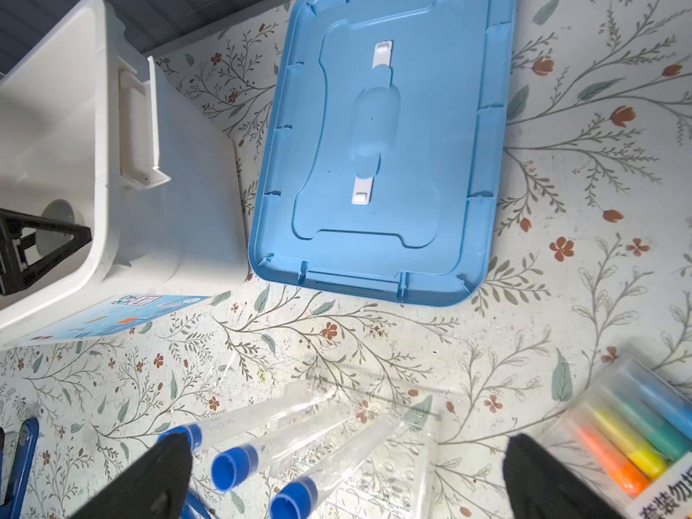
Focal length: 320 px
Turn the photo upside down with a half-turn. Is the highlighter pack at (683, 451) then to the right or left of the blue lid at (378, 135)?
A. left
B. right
A.

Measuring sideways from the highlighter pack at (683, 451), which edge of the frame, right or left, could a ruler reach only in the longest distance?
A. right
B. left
B.

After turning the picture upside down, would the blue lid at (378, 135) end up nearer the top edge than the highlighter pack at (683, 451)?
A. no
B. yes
A.

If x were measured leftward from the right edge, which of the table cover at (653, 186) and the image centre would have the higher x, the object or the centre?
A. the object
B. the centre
B.

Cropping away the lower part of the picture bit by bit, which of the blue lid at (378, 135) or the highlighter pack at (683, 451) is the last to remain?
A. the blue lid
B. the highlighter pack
A.

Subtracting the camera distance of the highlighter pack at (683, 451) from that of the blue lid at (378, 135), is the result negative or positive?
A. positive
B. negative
A.

